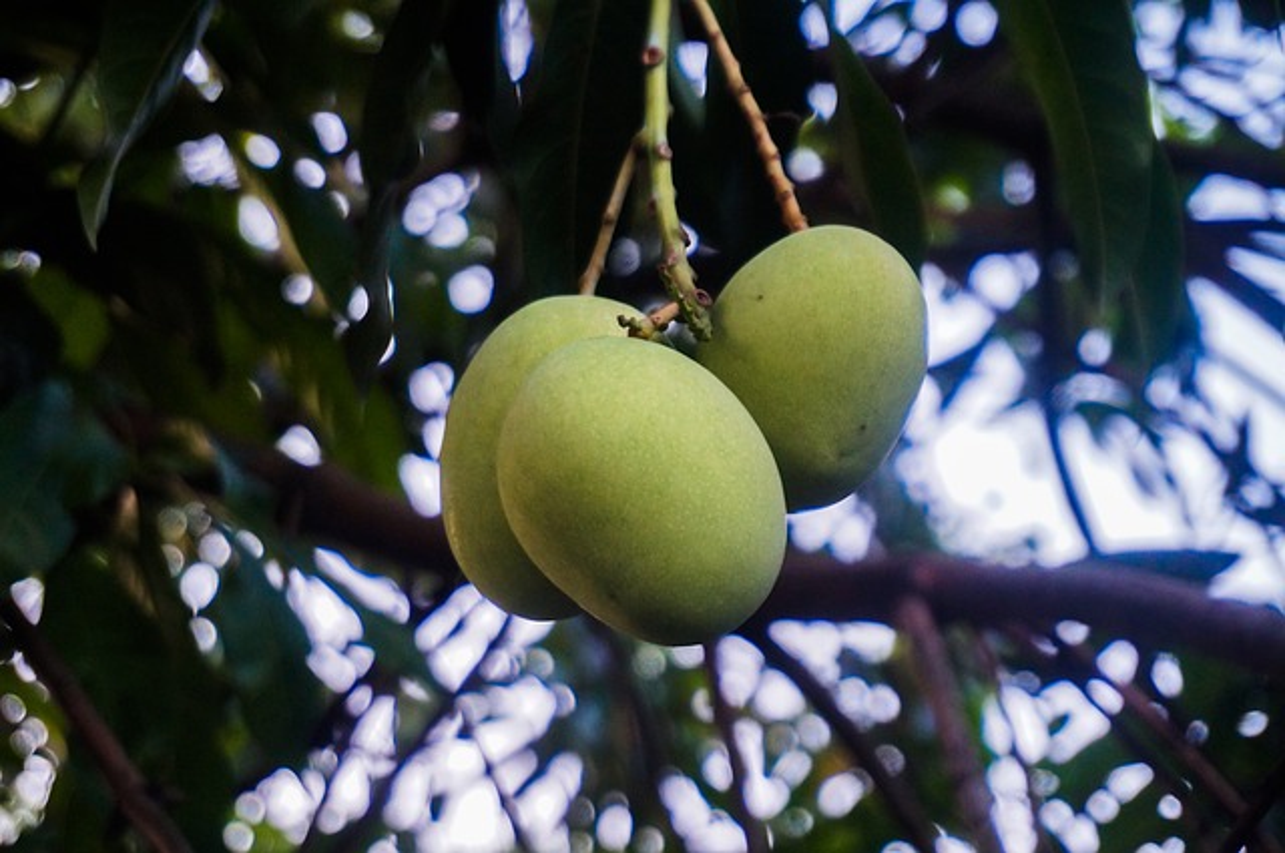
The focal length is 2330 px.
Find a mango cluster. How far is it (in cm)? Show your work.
Position in the image: (677, 440)
Opposite edges: (456, 556), (922, 308)
Apparent size = √((922 − 456)² + (556 − 308)²) = 528 px
Real size ≈ 15.6 cm
Distance = focal length × real size / apparent size = 2330 × 15.6 / 528 = 68.8 cm
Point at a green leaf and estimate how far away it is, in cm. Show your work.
Position in the image: (876, 153)
Opposite edges: (832, 27), (916, 267)
Apparent size = √((916 − 832)² + (267 − 27)²) = 254 px
Real size ≈ 10.0 cm
Distance = focal length × real size / apparent size = 2330 × 10.0 / 254 = 91.7 cm
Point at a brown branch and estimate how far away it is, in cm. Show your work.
Position in the image: (609, 221)
Opposite edges: (585, 294), (639, 135)
Apparent size = √((639 − 585)² + (294 − 135)²) = 168 px
Real size ≈ 5.5 cm
Distance = focal length × real size / apparent size = 2330 × 5.5 / 168 = 76.3 cm
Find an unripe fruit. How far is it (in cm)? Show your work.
Position in the image: (482, 436)
Opposite edges: (478, 589), (535, 304)
Apparent size = √((535 − 478)² + (589 − 304)²) = 291 px
Real size ≈ 9.0 cm
Distance = focal length × real size / apparent size = 2330 × 9.0 / 291 = 72.1 cm
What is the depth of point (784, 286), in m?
0.727
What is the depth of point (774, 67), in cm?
96.6
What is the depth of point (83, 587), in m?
1.119
